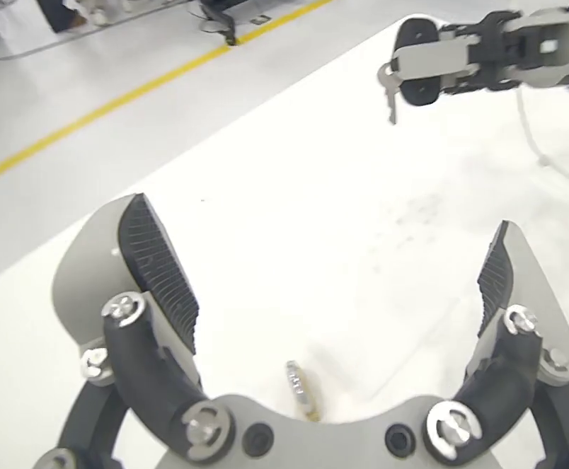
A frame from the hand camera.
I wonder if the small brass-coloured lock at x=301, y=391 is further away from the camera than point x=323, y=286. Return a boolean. False
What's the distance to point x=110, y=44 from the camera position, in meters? 2.438 meters.
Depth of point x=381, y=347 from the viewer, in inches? 11.7 inches.
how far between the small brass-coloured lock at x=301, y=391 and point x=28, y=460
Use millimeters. 240 millimeters.
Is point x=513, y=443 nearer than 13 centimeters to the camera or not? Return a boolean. False
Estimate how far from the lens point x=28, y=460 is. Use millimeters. 300 millimeters.
